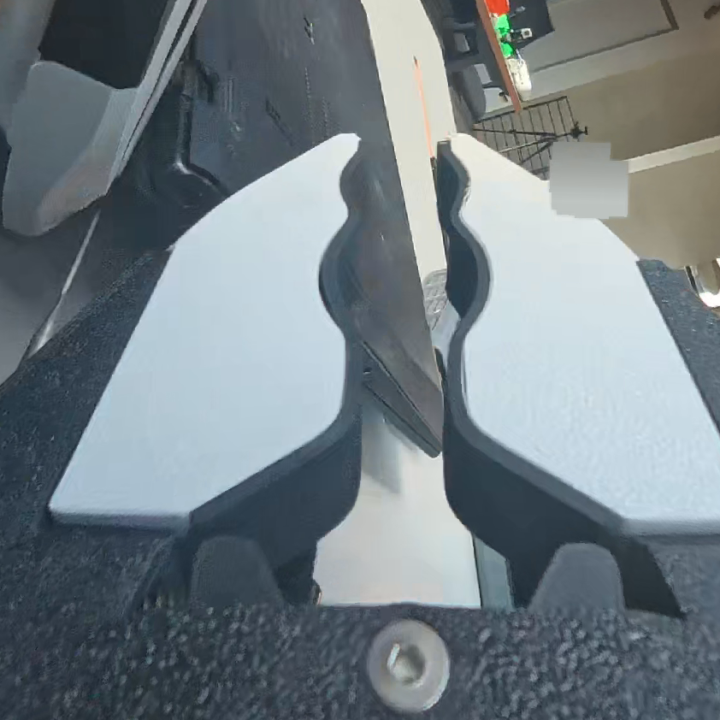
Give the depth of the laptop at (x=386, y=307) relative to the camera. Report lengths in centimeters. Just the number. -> 31
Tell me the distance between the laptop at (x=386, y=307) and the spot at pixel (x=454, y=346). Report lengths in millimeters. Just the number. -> 223
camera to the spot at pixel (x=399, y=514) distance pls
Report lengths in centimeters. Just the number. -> 37
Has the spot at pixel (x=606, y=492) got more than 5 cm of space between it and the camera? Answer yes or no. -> yes
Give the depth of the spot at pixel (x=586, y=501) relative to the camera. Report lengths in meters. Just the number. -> 0.07
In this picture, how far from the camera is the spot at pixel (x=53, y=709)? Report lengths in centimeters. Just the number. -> 6
